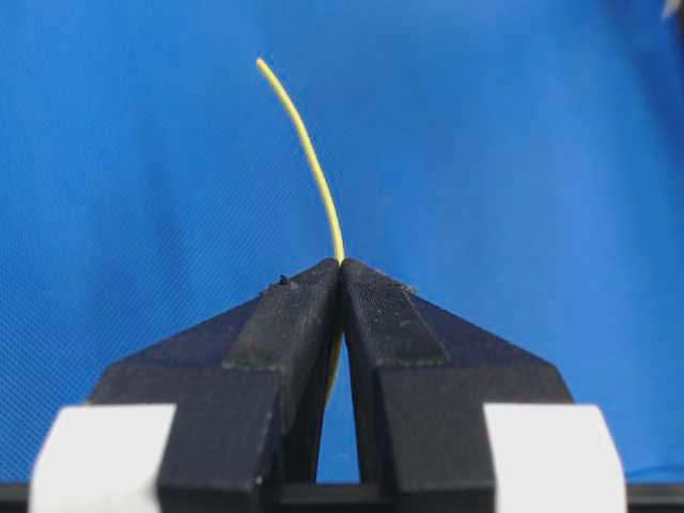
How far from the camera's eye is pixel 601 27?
0.991 ft

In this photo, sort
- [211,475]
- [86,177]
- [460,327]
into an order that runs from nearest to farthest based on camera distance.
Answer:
[211,475] < [460,327] < [86,177]

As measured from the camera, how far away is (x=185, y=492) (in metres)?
0.062

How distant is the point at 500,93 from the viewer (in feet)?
0.915

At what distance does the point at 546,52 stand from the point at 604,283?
3.98 inches

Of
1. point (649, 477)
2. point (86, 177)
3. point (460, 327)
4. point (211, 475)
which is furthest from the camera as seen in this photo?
point (649, 477)

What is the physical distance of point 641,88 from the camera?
0.990 feet

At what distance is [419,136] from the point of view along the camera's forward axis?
10.34 inches

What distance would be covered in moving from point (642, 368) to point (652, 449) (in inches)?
1.25

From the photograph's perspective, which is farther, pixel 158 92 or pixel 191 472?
pixel 158 92

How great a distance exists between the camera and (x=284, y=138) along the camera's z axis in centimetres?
24.4

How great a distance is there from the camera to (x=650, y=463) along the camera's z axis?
0.265 meters

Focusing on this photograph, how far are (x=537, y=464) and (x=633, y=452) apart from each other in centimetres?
23.0

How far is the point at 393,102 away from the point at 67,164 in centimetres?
12.1

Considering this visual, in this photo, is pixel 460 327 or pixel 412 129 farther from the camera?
pixel 412 129

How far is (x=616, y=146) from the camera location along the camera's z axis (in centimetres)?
29.1

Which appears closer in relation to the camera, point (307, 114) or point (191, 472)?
point (191, 472)

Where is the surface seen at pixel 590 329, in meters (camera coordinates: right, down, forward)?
(0.104, 0.031, 0.270)

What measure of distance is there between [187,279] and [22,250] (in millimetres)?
51

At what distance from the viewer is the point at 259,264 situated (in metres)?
0.233

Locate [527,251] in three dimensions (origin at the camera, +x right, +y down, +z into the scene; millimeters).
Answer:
(78, 0, 268)

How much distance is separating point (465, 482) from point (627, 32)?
298 millimetres

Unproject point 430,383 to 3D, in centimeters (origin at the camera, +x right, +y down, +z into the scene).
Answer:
(1.1, 1.4, 7.4)
